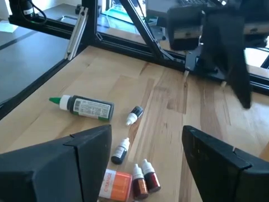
- the red-orange tube seen at 118,185 lateral side vs the fingertips: left
- the green tube seen at 86,106 left/right of gripper: left
- Image up/down needed from the gripper's centerline for the red-orange tube seen at 118,185: down
- gripper approach offset of the green tube seen at 86,106 (centimeters): 20.2
